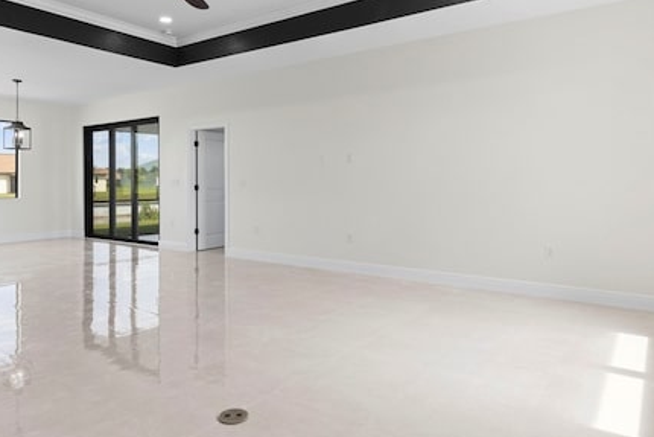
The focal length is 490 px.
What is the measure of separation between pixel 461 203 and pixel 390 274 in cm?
125

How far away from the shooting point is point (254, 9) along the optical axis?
5350mm

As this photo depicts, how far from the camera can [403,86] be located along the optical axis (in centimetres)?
575

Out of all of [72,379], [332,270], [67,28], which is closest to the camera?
[72,379]

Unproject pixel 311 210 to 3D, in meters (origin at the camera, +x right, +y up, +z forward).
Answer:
(-0.23, 0.12, 6.70)

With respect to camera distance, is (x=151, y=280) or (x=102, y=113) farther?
(x=102, y=113)

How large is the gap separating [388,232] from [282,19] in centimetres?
283

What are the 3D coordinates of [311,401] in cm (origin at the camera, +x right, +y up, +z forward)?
(-9, -97, 268)

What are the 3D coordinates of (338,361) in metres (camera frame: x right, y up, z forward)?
(0.07, -0.93, 3.27)

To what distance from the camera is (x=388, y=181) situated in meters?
5.96

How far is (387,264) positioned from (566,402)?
3406 mm

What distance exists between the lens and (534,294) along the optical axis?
16.6 ft

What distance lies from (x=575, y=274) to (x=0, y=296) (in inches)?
226

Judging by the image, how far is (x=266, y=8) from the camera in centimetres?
531

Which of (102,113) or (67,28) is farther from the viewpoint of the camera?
(102,113)

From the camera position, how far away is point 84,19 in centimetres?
533

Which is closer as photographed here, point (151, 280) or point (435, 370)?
point (435, 370)

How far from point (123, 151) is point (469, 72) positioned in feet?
23.0

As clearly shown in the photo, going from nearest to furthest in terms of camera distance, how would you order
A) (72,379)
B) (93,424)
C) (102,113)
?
(93,424), (72,379), (102,113)

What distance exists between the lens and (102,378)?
2915 millimetres

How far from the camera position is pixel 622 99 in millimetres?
4508

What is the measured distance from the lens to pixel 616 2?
176 inches

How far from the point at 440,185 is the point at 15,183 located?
8.22 meters
